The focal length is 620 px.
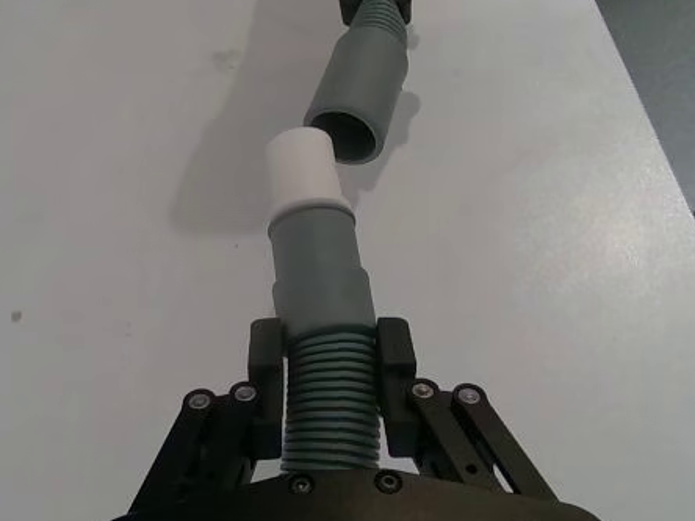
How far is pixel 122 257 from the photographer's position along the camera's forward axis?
28.5 cm

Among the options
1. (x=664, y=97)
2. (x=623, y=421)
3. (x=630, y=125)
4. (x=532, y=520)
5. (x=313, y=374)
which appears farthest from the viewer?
(x=664, y=97)

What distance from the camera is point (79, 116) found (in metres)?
0.319

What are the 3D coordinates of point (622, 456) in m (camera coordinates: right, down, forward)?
(0.096, 0.068, 0.218)

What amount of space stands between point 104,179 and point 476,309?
0.627 feet

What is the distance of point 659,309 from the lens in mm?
242

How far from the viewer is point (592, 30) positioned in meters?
0.309

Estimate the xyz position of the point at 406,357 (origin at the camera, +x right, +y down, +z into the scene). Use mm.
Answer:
(15, 25, 156)

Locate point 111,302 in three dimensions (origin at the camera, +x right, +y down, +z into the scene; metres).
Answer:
(-0.108, 0.020, 0.277)

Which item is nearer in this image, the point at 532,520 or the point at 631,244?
the point at 532,520

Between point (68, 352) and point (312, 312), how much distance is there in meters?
0.160

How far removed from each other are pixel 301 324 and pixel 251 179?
0.142 meters

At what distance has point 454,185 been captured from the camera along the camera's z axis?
278 mm

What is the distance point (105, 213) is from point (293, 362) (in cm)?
17.6

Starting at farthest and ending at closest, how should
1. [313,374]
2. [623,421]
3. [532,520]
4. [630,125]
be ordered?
[630,125] → [623,421] → [313,374] → [532,520]

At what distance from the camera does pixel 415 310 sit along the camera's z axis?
25.3cm

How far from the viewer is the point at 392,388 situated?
0.153 metres

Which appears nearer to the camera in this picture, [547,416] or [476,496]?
[476,496]

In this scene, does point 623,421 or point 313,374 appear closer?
point 313,374

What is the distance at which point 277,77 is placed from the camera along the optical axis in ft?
1.025

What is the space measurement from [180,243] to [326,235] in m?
0.131

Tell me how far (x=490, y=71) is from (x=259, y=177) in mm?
123

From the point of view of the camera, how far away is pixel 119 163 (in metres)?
0.304
